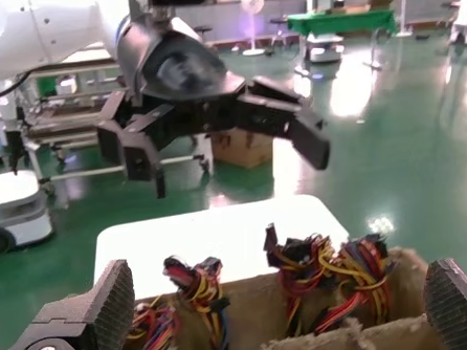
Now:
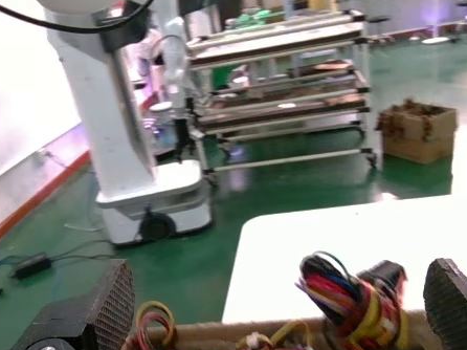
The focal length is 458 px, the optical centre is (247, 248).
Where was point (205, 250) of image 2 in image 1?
[49, 261]
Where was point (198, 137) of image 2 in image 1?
[33, 149]
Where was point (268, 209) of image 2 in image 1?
[112, 217]
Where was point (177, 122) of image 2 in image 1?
[9, 133]
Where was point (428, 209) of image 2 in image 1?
[248, 212]
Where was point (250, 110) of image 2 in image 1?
[83, 120]
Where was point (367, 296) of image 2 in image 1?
[199, 276]
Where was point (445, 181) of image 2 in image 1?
[268, 183]
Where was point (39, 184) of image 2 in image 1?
out of view
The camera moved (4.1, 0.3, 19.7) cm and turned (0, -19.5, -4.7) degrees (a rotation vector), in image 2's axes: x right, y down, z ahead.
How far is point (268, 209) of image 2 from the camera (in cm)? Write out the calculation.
In image 1: (112, 217)
Lens distortion: small
Without the rotation = (112, 217) rotated by (0, 19.5, 4.7) degrees = (274, 214)
Disparity in x = 274 - 268 = 6 px, too small to triangulate
Depth by eye ≈ 274.1 cm
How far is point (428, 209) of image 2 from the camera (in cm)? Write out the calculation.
In image 1: (248, 212)
Lens distortion: small
Without the rotation = (248, 212) rotated by (0, 19.5, 4.7) degrees = (413, 217)
Disparity in x = 413 - 428 = -15 px
Pixels from centre = 413 - 247 = 166 px
Depth = (focal length × move right - pixels from centre × move ahead) / disparity = (458 × 4.1 - 166 × 19.7) / (-15) = (1877.8 - 3270.2) / (-15) = -1392.4 / (-15) = 92.8 cm
